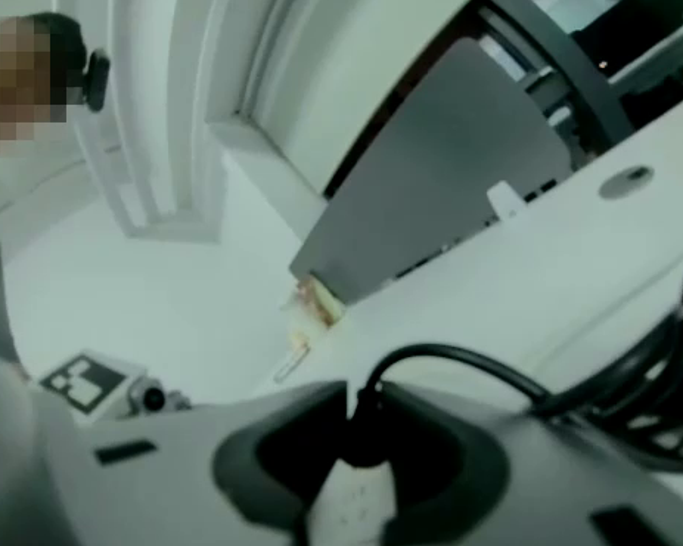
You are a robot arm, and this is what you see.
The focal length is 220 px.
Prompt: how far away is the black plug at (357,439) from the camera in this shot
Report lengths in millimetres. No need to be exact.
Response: approx. 104 millimeters

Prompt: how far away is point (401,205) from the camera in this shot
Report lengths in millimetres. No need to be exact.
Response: approx. 410 millimeters

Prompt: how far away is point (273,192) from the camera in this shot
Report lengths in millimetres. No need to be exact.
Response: approx. 871 millimeters

